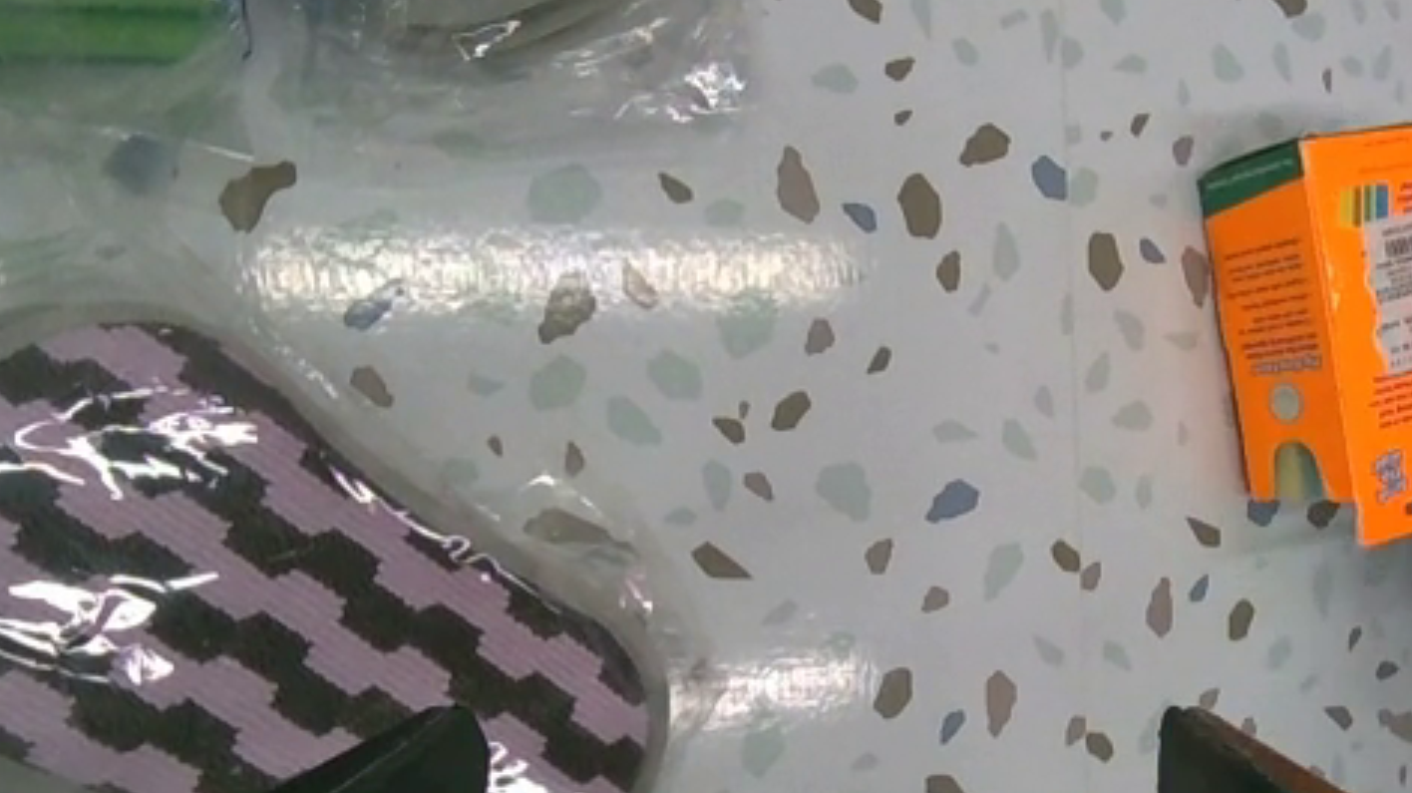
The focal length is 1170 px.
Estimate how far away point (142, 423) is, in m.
0.208
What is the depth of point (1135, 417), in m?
0.393
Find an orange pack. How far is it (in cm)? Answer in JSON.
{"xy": [1347, 333], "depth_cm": 36.7}
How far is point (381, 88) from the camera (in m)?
0.272
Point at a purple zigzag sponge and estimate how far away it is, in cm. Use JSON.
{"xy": [234, 617], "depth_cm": 21.6}
